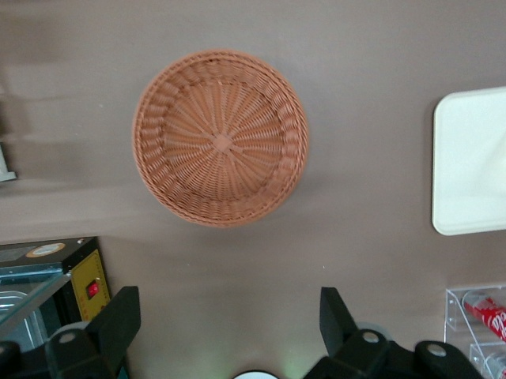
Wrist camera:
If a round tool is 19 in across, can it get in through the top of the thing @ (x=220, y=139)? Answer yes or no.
No.

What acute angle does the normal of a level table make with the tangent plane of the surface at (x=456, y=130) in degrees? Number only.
89

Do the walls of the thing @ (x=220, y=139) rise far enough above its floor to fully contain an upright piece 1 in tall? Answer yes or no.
Yes.

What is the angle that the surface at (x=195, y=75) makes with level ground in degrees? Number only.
56

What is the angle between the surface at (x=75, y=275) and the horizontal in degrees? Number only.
87

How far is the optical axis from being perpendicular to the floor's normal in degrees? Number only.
77

